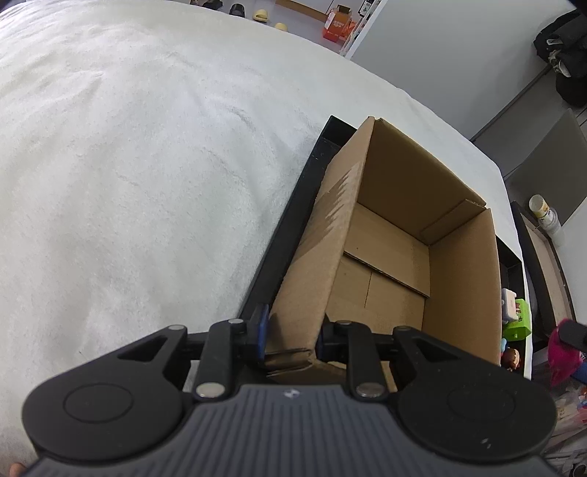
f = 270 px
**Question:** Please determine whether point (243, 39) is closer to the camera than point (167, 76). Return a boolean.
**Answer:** false

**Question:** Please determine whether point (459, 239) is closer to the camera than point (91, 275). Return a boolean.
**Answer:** false

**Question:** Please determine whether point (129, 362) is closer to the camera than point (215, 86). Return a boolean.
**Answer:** true

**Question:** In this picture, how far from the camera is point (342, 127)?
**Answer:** 29.9cm

